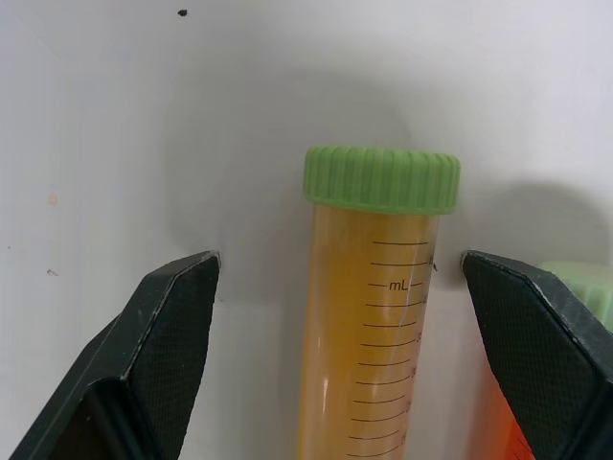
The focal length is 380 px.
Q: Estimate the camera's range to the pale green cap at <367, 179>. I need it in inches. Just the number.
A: 3.1
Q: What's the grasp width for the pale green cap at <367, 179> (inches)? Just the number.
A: 0.5
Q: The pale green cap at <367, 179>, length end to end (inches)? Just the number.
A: 1.3
